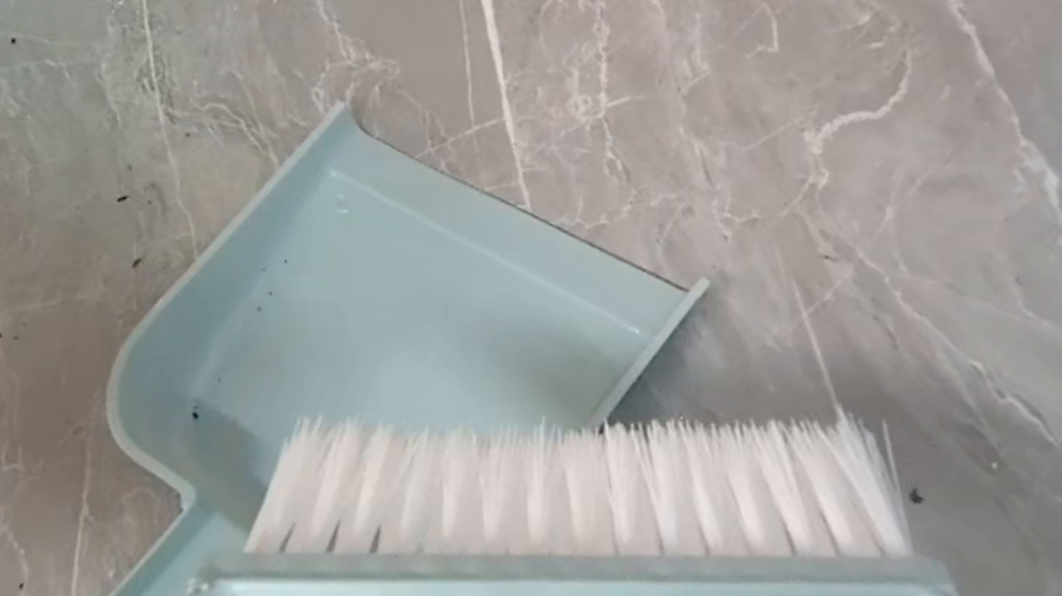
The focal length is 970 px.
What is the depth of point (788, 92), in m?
0.281
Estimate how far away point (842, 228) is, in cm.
26.0
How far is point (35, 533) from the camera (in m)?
0.264
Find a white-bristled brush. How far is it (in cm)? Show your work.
Position in the image: (672, 489)
Edges: (265, 491), (896, 488)
Size in the image = sqrt((896 - 265)^2 + (491 - 488)^2) = 631 px
Real size ≈ 9.3 cm
Depth = focal length * real size / size in the image = 970 * 9.3 / 631 = 14.3 cm
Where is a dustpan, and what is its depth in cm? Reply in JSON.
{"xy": [386, 298], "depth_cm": 27.6}
